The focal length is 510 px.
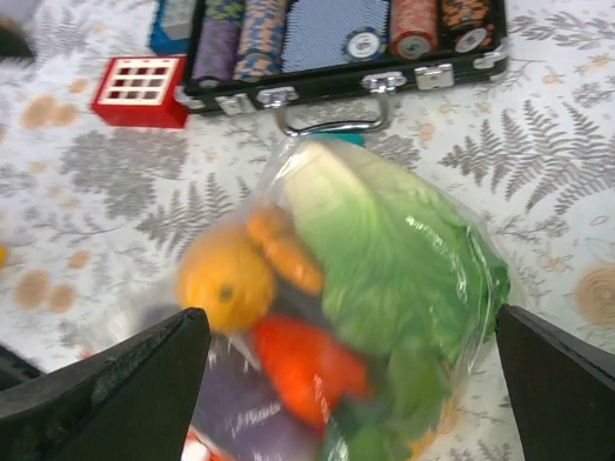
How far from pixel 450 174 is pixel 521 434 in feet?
1.01

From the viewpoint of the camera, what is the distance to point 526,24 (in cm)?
43.9

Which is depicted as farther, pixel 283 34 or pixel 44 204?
pixel 44 204

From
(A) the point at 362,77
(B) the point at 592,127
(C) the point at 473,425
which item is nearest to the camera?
(C) the point at 473,425

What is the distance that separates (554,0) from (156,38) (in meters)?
0.40

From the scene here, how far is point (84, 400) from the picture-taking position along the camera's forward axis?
87 millimetres

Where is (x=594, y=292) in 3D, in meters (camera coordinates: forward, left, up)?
(0.335, -0.200, -0.043)

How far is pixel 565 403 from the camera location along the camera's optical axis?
0.316 ft

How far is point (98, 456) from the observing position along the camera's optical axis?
8.9 cm

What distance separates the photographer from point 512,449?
0.32m

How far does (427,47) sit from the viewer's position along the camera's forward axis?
1.413 ft

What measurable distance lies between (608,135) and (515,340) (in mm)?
321

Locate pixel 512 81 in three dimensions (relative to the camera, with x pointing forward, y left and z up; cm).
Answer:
(42.2, -17.3, 12.6)

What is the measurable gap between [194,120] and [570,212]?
36.0 centimetres

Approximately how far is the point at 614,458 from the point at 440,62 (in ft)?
1.23

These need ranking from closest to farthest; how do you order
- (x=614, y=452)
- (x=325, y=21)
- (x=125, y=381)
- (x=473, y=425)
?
(x=614, y=452), (x=125, y=381), (x=473, y=425), (x=325, y=21)

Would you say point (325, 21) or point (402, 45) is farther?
point (325, 21)

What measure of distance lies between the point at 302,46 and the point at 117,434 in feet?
1.43

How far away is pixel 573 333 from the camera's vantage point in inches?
12.97

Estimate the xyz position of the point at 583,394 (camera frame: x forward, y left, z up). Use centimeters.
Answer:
(8.8, -5.1, -3.0)

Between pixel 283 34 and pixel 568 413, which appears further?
pixel 283 34

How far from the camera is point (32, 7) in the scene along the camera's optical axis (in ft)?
2.31

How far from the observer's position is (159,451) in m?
0.12
